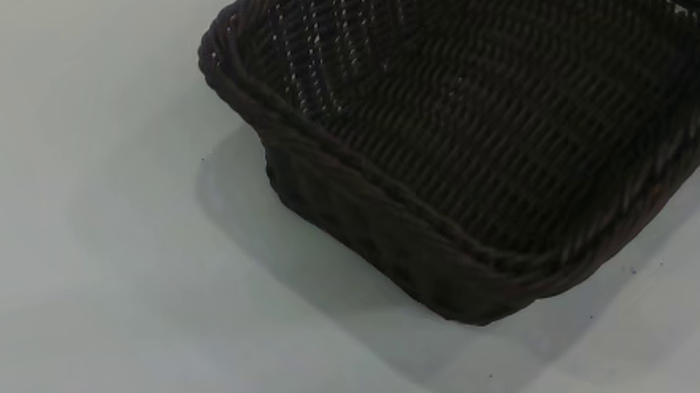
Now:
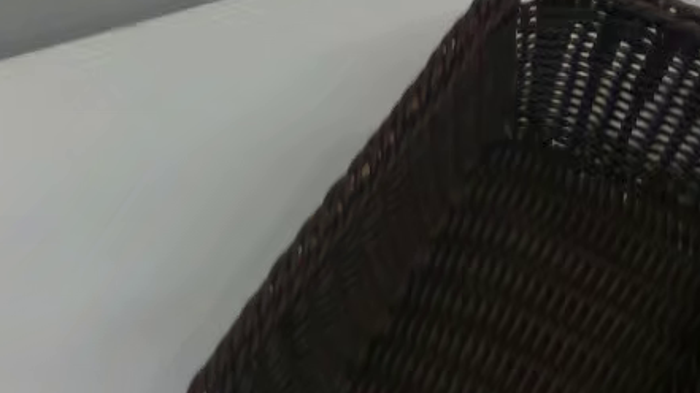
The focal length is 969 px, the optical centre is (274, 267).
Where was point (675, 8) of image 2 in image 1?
out of view
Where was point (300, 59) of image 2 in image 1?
out of view
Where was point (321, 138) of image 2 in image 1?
out of view
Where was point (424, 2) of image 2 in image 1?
out of view
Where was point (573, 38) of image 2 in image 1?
out of view
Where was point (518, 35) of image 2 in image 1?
out of view
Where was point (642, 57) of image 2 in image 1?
out of view
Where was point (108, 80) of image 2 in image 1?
out of view
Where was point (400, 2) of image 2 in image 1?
out of view
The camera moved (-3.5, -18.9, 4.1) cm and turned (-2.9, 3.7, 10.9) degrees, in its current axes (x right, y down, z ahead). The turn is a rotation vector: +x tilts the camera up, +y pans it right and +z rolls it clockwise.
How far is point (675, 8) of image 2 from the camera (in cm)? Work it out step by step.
In image 1: out of view, so can't triangulate
Depth ~ 48.7 cm
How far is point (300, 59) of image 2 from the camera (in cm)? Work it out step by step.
In image 1: out of view, so can't triangulate
Depth ~ 63.7 cm
